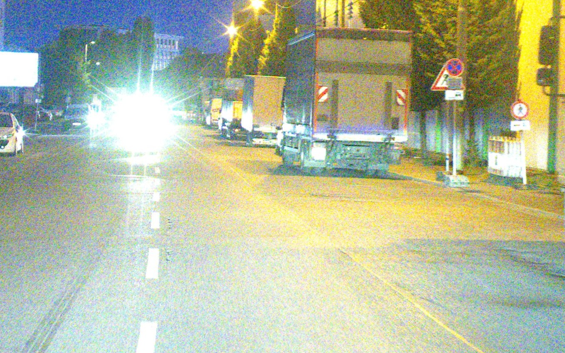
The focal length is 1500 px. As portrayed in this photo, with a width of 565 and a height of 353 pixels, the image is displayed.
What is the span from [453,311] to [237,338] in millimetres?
2316

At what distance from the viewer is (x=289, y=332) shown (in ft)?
35.1

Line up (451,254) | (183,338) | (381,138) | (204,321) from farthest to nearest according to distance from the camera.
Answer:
1. (381,138)
2. (451,254)
3. (204,321)
4. (183,338)

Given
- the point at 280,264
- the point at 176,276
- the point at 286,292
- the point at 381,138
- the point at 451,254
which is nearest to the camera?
the point at 286,292

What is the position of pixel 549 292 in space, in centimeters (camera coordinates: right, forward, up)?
(234, 1320, -101)

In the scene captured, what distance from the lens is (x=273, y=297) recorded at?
1275 centimetres

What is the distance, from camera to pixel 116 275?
14.1 m

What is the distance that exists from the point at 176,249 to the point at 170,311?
16.5ft

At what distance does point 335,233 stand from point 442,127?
1607 inches

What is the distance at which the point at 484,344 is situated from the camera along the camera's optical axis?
10.2 m

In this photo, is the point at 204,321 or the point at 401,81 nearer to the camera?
the point at 204,321

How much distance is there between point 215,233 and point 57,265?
397cm

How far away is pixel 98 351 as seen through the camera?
380 inches

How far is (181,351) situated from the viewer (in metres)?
9.81

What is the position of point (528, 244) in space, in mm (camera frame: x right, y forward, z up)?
(2958, 18050, -817)

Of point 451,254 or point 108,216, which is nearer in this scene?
point 451,254

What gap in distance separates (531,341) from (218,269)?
4992 mm

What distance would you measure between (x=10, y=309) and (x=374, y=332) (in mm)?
2907

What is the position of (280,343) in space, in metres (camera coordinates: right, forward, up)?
(-0.01, 10.18, -1.13)

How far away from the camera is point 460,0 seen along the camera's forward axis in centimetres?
4385

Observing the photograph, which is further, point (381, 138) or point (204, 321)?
point (381, 138)

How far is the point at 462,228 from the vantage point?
2028 cm

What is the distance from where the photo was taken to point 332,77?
3884 centimetres
